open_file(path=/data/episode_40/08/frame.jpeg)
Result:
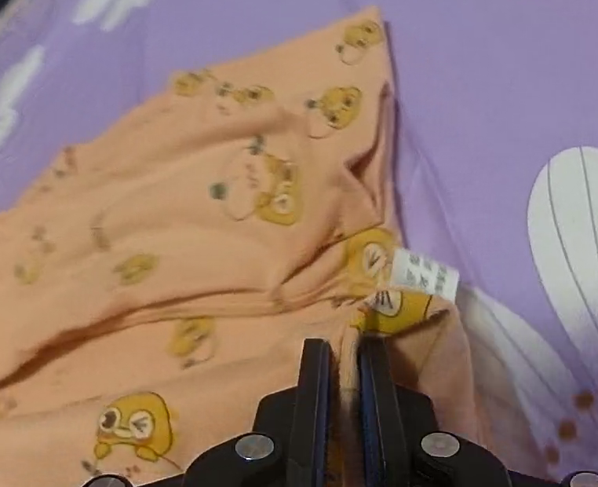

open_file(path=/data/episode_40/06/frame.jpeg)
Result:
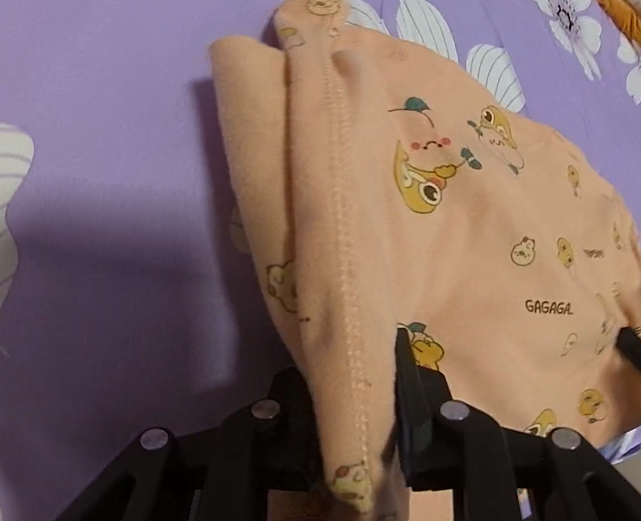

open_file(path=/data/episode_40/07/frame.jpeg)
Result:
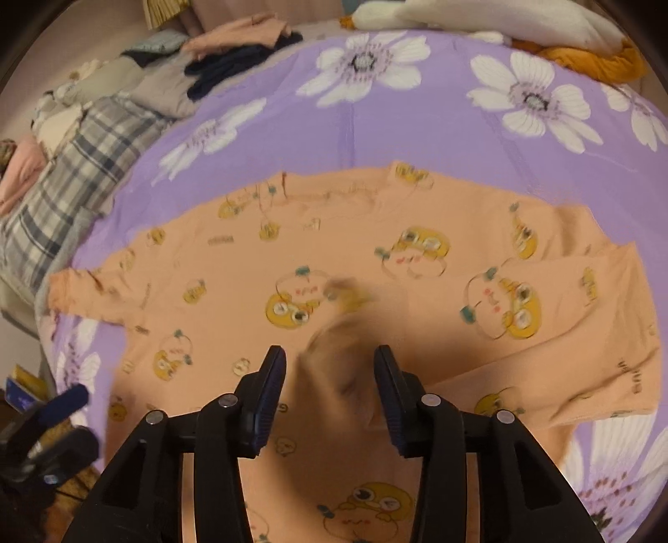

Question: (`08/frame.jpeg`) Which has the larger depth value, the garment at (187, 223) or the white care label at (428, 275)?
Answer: garment

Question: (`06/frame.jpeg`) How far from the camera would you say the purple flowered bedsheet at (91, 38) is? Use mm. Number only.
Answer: 97

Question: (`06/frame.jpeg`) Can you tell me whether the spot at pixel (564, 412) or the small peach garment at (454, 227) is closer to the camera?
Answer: small peach garment at (454, 227)

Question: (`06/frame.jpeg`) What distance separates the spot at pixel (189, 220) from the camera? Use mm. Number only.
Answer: 106

